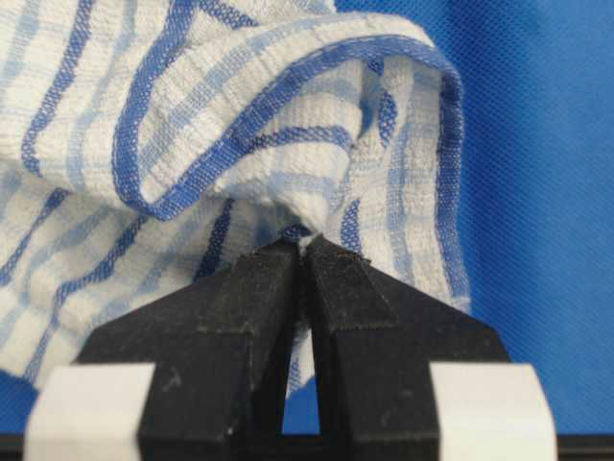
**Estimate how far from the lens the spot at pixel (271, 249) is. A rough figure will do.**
6 in

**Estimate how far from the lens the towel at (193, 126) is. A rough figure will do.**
5 in

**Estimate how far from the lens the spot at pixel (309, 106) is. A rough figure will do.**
6 in

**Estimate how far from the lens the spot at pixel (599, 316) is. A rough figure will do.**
8 in

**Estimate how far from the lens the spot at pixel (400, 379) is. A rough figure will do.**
3 in

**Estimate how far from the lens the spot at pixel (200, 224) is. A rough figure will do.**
6 in

